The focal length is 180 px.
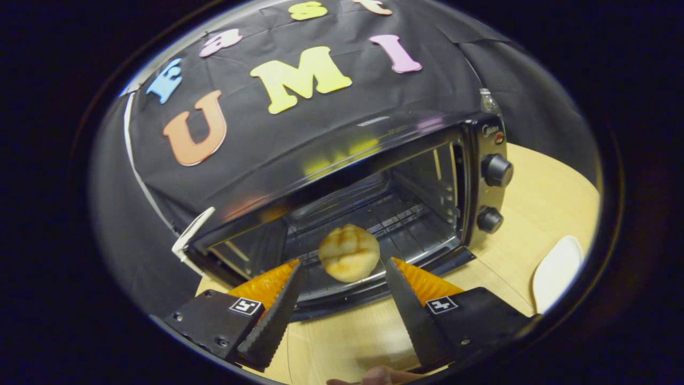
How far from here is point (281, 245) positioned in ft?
0.837

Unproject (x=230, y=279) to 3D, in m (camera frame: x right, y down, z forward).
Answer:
(-0.115, 0.096, 0.124)

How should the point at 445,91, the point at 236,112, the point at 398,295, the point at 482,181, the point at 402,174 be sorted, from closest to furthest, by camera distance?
the point at 398,295 → the point at 482,181 → the point at 402,174 → the point at 236,112 → the point at 445,91

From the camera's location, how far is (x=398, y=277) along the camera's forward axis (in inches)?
4.16

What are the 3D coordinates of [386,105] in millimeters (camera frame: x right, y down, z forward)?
(174, -414, 580)

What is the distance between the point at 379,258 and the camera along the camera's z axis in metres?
0.208

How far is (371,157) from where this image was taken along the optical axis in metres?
0.102

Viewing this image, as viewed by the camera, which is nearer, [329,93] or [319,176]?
[319,176]

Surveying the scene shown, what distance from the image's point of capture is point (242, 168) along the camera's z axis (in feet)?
1.825

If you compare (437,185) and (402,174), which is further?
(402,174)

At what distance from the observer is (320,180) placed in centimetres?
10.3

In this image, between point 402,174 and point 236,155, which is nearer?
point 402,174

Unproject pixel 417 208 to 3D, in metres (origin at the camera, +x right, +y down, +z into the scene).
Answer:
(0.126, 0.024, 0.269)

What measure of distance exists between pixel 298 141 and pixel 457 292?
638 millimetres

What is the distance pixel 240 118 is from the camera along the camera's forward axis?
49.5 centimetres

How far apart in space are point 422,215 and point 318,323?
9.83 inches

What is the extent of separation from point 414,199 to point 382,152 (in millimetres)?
217

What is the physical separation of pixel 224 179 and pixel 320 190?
2.044ft

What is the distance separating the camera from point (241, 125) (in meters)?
0.505

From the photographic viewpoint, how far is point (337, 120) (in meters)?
0.585

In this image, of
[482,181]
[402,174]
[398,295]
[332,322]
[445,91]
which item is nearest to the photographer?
[398,295]

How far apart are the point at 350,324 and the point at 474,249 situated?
21.9cm

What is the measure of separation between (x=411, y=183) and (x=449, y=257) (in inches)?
6.01
